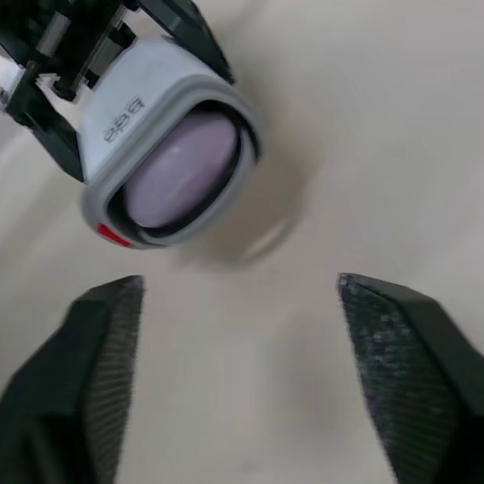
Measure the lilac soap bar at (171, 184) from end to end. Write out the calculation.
Actual size ≈ 4.7 cm
Edge pixels: (137, 223), (233, 118)
Size in the image = √((233 - 137)² + (223 - 118)²) = 142 px
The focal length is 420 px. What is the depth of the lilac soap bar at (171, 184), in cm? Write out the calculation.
Depth = focal length · actual size / size in the image = 420 · 4.7 / 142 = 13.9 cm
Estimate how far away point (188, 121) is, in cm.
13.5
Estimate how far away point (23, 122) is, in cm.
18.3
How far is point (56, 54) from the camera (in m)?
0.184
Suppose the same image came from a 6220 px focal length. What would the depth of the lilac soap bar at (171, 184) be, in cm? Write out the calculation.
Depth = focal length · actual size / size in the image = 6220 · 4.7 / 142 = 205.9 cm
